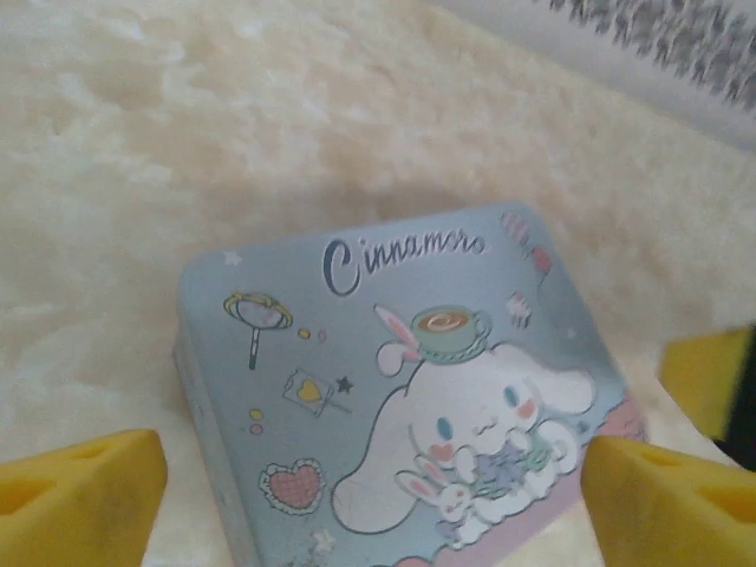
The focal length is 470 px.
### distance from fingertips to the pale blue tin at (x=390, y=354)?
The fingertips are 7.4 cm from the pale blue tin at (x=390, y=354).

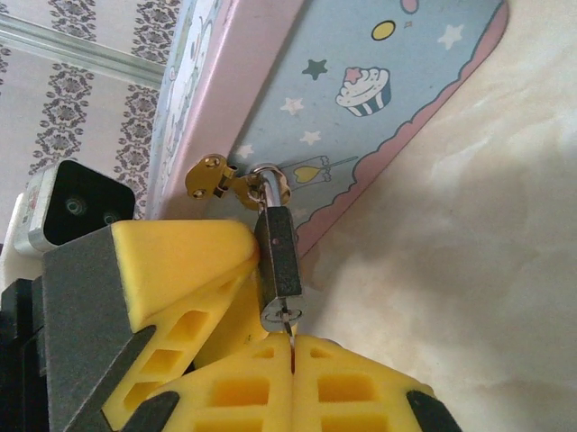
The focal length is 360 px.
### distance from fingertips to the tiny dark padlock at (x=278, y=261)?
The fingertips are 2.4 cm from the tiny dark padlock at (x=278, y=261).

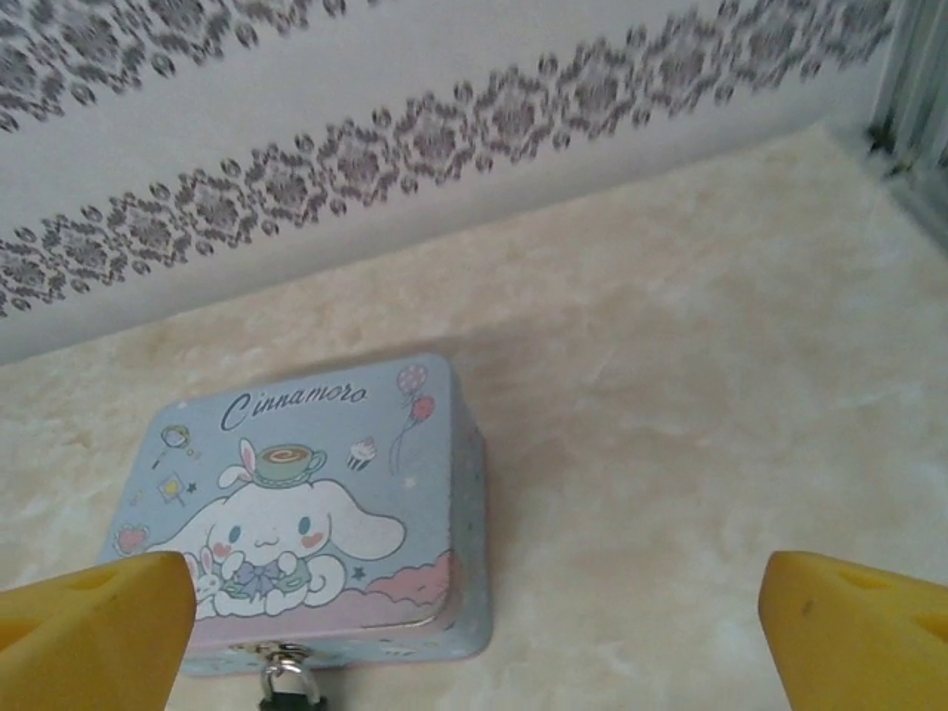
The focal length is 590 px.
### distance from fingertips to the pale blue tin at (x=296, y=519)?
The fingertips are 18.3 cm from the pale blue tin at (x=296, y=519).

